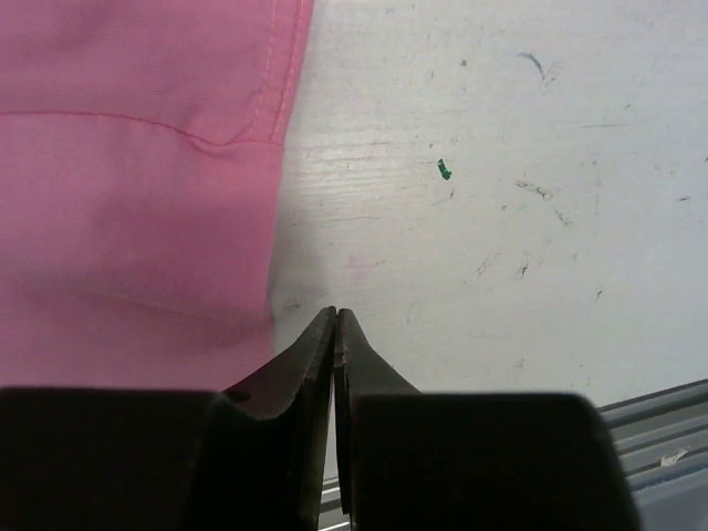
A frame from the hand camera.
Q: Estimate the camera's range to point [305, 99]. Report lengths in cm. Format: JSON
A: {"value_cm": 12.8}
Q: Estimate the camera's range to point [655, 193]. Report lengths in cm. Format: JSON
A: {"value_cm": 18.7}
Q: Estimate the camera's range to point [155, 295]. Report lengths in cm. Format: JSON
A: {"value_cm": 14.7}
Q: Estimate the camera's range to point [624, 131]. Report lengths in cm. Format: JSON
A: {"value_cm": 16.7}
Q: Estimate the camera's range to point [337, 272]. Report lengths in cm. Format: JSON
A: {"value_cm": 16.1}
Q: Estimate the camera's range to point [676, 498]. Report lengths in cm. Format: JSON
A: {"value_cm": 36.0}
